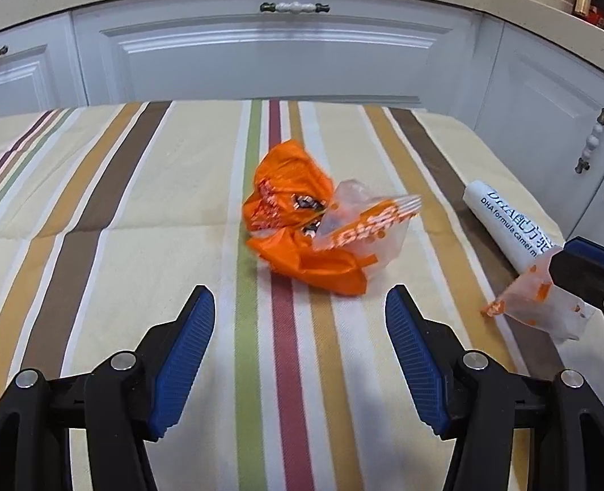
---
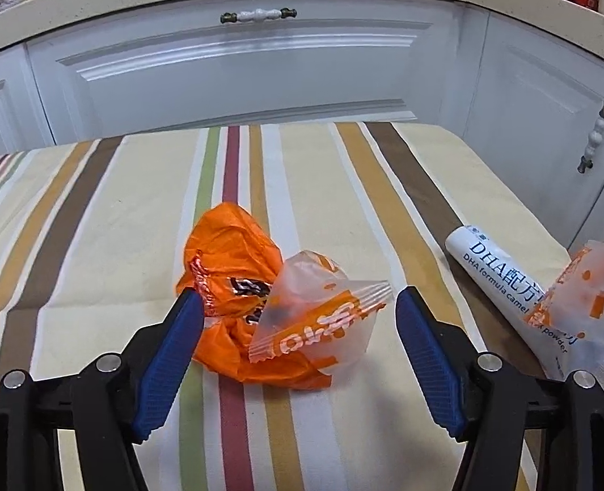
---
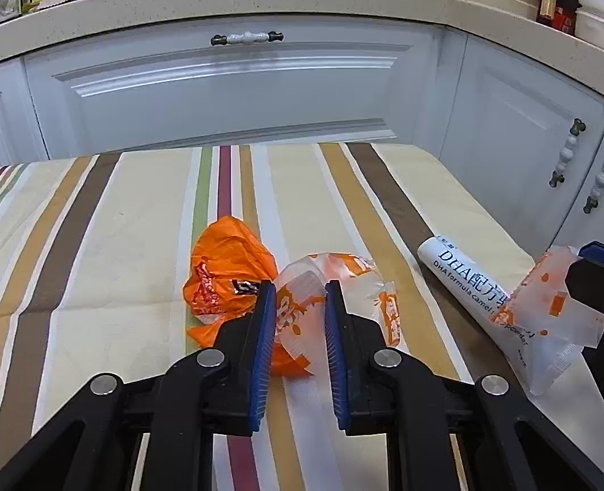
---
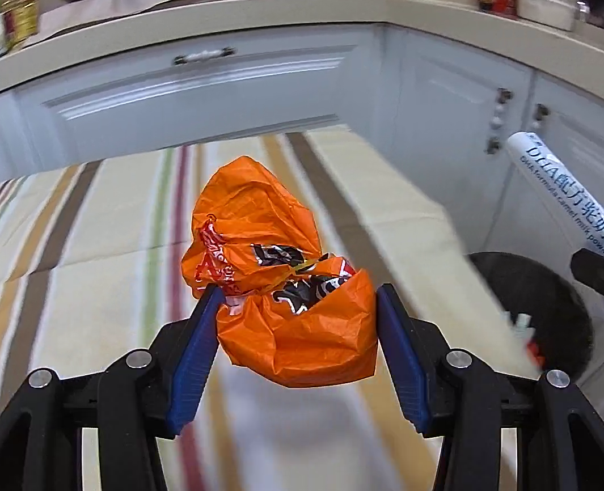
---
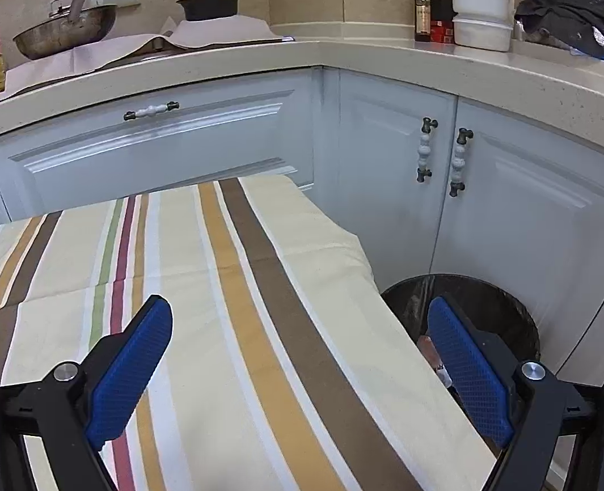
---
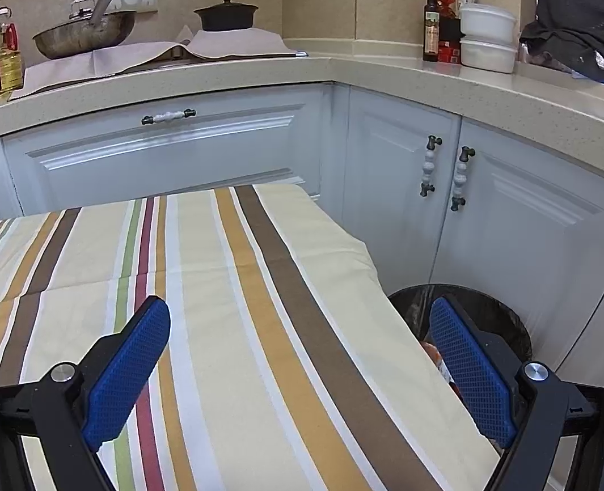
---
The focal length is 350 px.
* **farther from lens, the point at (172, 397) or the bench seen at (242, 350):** bench seen at (242, 350)
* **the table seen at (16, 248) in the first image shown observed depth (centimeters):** 20
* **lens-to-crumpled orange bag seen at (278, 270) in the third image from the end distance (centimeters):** 12
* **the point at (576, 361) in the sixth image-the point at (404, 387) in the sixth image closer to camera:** point at (404, 387) in the sixth image
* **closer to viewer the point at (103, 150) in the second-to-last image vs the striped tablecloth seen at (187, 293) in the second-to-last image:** striped tablecloth seen at (187, 293) in the second-to-last image
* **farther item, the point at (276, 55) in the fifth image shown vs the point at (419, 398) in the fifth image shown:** point at (276, 55) in the fifth image shown
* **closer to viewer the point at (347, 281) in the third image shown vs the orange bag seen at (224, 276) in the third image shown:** point at (347, 281) in the third image shown
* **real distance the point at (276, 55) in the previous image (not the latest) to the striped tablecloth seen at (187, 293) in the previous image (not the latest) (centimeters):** 59
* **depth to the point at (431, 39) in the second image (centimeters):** 56
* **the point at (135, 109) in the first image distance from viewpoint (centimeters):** 35
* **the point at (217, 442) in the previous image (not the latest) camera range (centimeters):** 19
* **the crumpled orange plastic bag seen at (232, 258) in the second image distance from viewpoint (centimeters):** 16
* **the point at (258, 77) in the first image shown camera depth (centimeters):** 57
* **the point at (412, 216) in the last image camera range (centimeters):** 71
